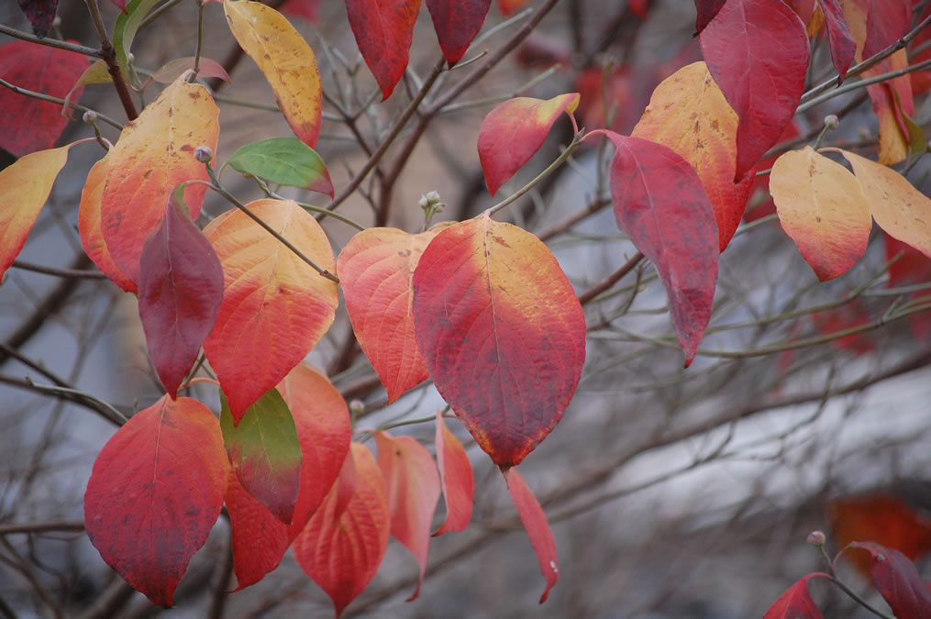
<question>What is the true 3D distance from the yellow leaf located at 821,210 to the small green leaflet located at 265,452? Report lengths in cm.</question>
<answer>Around 23.6 cm, point to point.</answer>
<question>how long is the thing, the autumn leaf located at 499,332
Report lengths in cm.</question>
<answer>Somewhere around 8.5 cm.</answer>
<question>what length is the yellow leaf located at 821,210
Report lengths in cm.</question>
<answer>Around 5.1 cm long.</answer>
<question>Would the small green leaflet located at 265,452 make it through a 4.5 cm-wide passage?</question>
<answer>yes</answer>
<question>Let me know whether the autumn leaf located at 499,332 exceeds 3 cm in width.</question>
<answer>yes</answer>
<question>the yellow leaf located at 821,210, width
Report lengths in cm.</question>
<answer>roughly 3.4 cm</answer>
